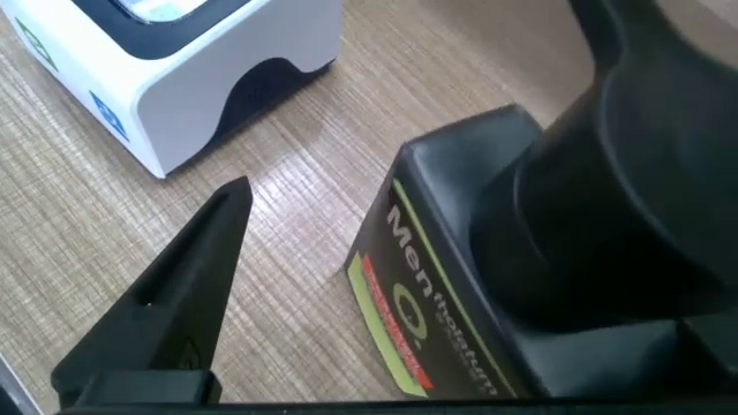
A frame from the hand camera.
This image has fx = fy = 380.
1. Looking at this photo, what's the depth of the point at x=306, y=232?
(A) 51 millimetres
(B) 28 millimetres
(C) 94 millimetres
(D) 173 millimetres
D
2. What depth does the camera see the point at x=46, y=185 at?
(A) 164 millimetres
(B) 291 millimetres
A
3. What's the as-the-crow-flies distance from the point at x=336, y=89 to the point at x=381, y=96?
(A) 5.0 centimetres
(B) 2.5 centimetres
B
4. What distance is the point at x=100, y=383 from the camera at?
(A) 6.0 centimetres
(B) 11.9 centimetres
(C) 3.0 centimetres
A
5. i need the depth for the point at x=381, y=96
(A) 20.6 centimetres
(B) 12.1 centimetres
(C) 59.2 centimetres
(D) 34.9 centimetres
A
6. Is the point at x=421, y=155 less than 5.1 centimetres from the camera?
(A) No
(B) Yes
A
